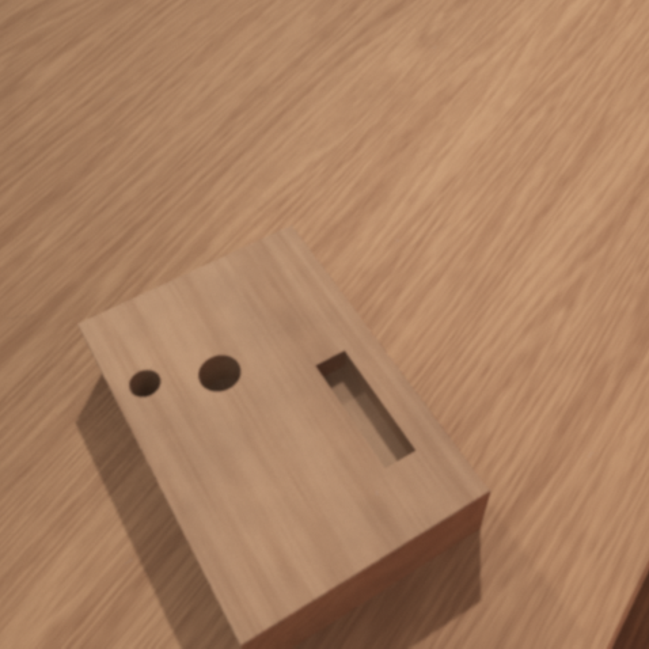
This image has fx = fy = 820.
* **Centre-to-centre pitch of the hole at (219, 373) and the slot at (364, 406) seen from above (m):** 0.07
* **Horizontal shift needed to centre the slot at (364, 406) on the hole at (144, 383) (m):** 0.10
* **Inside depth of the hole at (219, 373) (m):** 0.02
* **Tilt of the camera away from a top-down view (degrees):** 34
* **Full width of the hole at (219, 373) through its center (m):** 0.02
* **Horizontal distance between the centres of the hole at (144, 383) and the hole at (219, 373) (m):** 0.03
